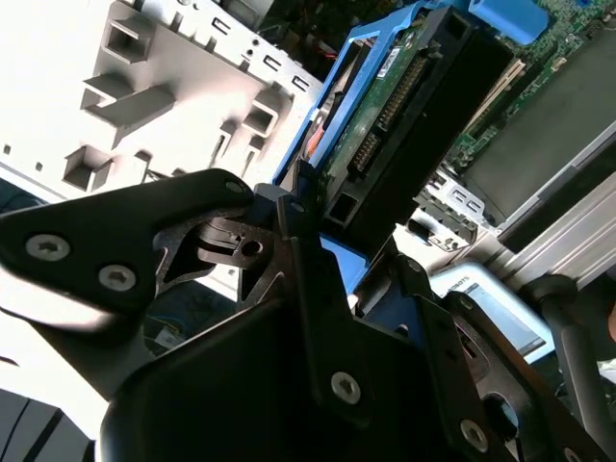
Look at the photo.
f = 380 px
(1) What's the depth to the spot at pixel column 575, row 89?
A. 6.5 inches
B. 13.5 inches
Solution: B
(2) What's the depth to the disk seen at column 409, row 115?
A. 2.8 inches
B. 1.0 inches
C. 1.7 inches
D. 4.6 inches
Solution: D
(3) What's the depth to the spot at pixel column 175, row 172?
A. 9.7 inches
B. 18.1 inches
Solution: B
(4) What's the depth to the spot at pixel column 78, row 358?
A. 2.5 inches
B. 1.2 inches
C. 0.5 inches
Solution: A
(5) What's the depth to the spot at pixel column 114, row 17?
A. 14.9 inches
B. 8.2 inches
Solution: A
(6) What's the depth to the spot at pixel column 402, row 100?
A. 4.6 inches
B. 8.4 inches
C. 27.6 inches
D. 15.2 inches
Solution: A
